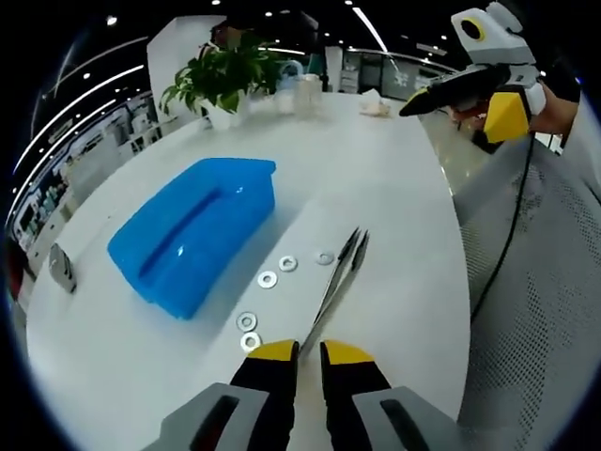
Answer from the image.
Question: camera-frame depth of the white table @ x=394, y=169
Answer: 0.282 m

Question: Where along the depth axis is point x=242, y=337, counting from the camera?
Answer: 0.126 m

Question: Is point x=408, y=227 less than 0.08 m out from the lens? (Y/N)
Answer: N

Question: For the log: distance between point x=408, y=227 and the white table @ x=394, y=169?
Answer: 0.137 m

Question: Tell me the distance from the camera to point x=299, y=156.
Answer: 0.316 m

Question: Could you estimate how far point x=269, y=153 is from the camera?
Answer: 0.334 m

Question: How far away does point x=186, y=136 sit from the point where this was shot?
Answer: 0.550 m

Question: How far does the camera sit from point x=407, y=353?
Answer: 0.112 m

